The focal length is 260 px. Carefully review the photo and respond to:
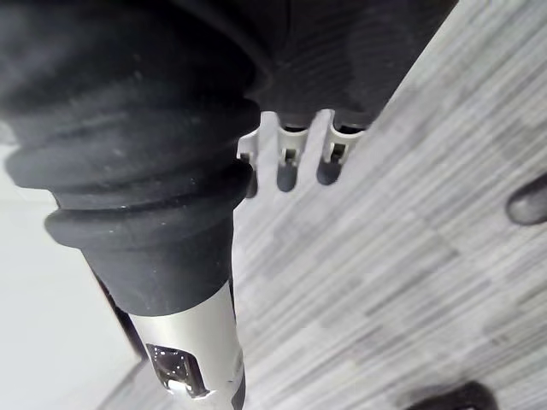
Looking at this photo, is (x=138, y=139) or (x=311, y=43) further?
(x=311, y=43)

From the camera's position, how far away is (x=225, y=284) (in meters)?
0.074

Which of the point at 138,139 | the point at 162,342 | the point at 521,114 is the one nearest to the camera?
the point at 138,139

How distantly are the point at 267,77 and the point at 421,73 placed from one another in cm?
57.9

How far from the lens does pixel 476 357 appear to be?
1.660ft

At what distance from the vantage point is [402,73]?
8.9cm

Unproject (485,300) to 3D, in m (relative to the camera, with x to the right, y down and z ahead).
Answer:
(0.426, 0.165, 0.493)

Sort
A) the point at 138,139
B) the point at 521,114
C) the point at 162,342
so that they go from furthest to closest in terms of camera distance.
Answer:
the point at 521,114
the point at 162,342
the point at 138,139

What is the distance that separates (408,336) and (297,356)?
27.6cm

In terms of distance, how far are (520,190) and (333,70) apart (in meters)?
0.565

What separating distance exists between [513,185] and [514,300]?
21.6 centimetres

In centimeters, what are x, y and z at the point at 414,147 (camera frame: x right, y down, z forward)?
(29.9, -13.8, 51.5)

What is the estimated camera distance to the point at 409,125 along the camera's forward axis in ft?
1.694

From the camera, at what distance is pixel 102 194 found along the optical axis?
5.1 cm

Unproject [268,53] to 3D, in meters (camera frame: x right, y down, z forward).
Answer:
(0.000, -0.041, 0.065)

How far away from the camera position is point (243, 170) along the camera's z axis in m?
0.068

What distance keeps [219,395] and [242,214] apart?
25.34 inches

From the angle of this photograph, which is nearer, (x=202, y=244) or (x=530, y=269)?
(x=202, y=244)

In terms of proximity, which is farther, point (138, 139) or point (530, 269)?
point (530, 269)

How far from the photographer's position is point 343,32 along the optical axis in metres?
0.068

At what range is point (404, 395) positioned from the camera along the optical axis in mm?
565

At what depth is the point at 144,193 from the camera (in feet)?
0.168

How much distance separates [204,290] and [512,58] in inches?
25.85
